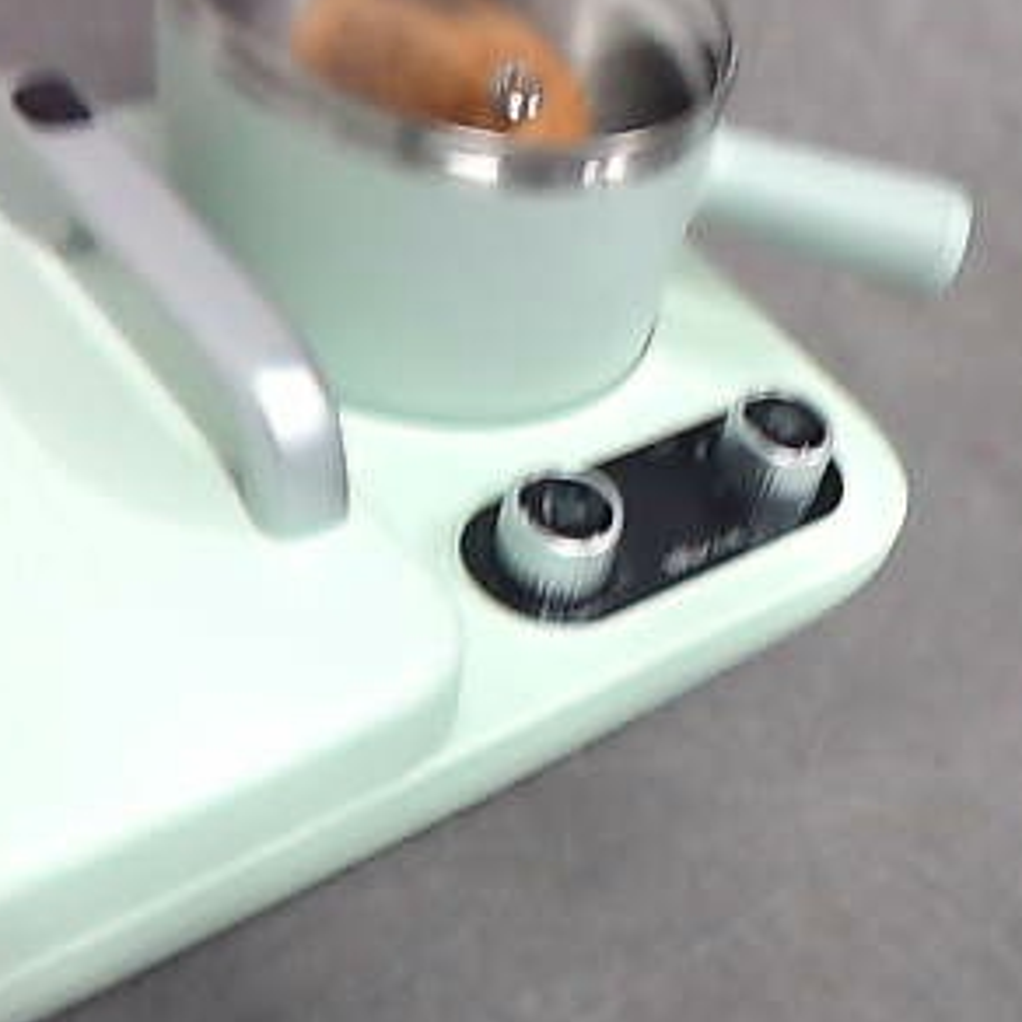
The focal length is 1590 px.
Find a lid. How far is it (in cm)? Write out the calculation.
Pixel: (491, 47)
Opposite edges: (215, 47), (733, 47)
Size in the image = 733 − 215 = 518 px
True size ≈ 14.4 cm
Distance = focal length × true size ÷ size in the image = 1590 × 14.4 ÷ 518 = 44.2 cm
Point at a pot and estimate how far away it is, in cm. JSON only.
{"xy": [460, 232], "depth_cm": 40.5}
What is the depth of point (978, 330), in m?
0.663
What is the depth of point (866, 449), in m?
0.505
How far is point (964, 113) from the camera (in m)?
0.760
